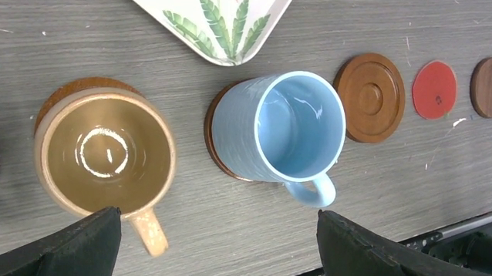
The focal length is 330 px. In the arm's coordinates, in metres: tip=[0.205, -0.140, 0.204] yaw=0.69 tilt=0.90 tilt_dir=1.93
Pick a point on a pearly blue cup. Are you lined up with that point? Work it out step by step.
Pearly blue cup: at (279, 120)
Spot straight below the gripper: (169, 194)
Error right in the image ≈ 0.139 m
Error up in the image ≈ 0.067 m
Image right, in the arm's axes = (cos(yaw), sin(yaw)) = (cos(0.69), sin(0.69)) = (0.771, 0.637)
Image up, in the arm's axes = (-sin(yaw), cos(yaw)) = (-0.637, 0.771)
Move = error right × image right + error up × image up = 0.139 × (0.771, 0.637) + 0.067 × (-0.637, 0.771) = (0.064, 0.140) m
Target = tip + move = (0.205, -0.140) + (0.064, 0.140) = (0.269, 0.000) m
Length of the move = √(0.064² + 0.140²) = 0.154 m
Lined up (within 0.02 m)? 0.154 ≥ 0.02, so no
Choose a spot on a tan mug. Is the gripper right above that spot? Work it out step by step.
Tan mug: at (104, 138)
Spot straight below the gripper: (169, 194)
Error right in the image ≈ -0.040 m
Error up in the image ≈ 0.043 m
Image right, in the arm's axes = (cos(yaw), sin(yaw)) = (cos(0.69), sin(0.69)) = (0.771, 0.637)
Image up, in the arm's axes = (-sin(yaw), cos(yaw)) = (-0.637, 0.771)
Move = error right × image right + error up × image up = -0.040 × (0.771, 0.637) + 0.043 × (-0.637, 0.771) = (-0.058, 0.008) m
Target = tip + move = (0.205, -0.140) + (-0.058, 0.008) = (0.147, -0.132) m
Length of the move = √((-0.058)² + 0.008²) = 0.059 m
Lined up (within 0.02 m)? 0.059 ≥ 0.02, so no
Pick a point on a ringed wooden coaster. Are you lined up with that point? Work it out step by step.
Ringed wooden coaster: at (367, 83)
Spot straight below the gripper: (169, 194)
Error right in the image ≈ 0.266 m
Error up in the image ≈ 0.119 m
Image right, in the arm's axes = (cos(yaw), sin(yaw)) = (cos(0.69), sin(0.69)) = (0.771, 0.637)
Image up, in the arm's axes = (-sin(yaw), cos(yaw)) = (-0.637, 0.771)
Move = error right × image right + error up × image up = 0.266 × (0.771, 0.637) + 0.119 × (-0.637, 0.771) = (0.129, 0.261) m
Target = tip + move = (0.205, -0.140) + (0.129, 0.261) = (0.334, 0.121) m
Length of the move = √(0.129² + 0.261²) = 0.291 m
Lined up (within 0.02 m)? 0.291 ≥ 0.02, so no
